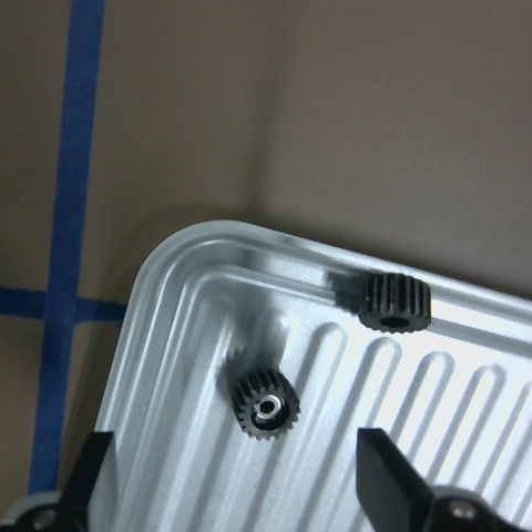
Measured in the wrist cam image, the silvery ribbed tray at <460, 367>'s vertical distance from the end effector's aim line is 1.9 centimetres up.
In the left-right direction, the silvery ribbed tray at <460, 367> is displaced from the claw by 8.2 centimetres right.
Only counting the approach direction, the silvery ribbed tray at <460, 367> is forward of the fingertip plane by 2.5 centimetres.
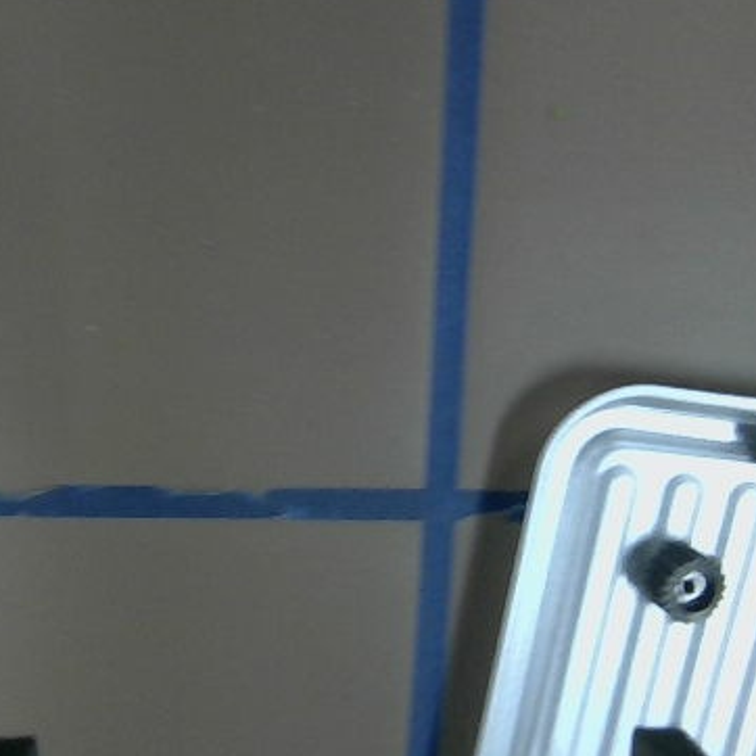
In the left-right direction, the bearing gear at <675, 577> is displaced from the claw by 10.9 centimetres right.
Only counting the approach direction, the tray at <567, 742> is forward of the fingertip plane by 13.6 centimetres.
